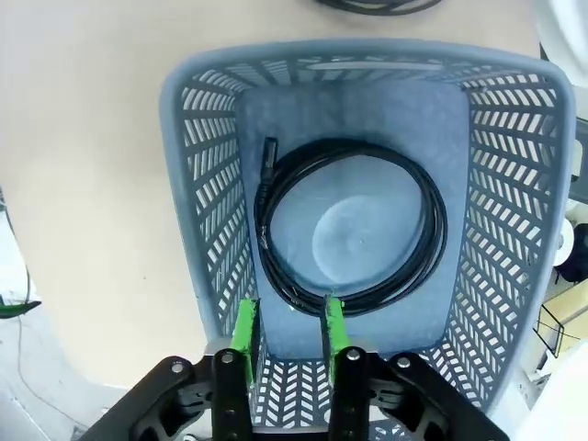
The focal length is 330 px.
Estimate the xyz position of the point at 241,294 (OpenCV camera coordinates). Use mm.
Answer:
(-41, 53, 254)

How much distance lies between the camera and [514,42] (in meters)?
0.226

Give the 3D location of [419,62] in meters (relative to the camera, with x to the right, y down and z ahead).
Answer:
(0.067, -0.088, 0.154)

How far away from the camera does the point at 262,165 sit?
0.268 metres

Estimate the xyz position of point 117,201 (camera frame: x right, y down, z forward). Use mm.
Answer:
(-172, -25, 292)

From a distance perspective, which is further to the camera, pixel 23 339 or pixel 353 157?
pixel 23 339

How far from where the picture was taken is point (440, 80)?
0.233 meters

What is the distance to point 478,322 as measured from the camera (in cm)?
26.4

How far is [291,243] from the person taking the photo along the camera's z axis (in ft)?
0.986

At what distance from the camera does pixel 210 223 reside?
0.638 feet

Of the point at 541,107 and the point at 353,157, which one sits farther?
the point at 353,157

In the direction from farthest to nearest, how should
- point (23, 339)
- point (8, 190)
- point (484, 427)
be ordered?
point (23, 339), point (8, 190), point (484, 427)

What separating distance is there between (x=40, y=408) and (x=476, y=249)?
124.60 inches

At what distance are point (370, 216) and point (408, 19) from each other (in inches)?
6.96

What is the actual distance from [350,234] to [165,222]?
17.3cm

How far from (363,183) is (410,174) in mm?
41

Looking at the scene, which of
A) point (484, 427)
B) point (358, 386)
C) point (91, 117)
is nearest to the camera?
point (484, 427)

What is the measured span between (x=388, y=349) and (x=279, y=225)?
0.633 feet

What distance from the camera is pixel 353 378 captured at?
0.295ft

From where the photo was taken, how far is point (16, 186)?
0.285 meters

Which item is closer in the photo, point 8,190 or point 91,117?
point 91,117

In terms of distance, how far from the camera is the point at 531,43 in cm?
22.4

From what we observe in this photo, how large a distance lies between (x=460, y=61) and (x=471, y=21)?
0.487 ft
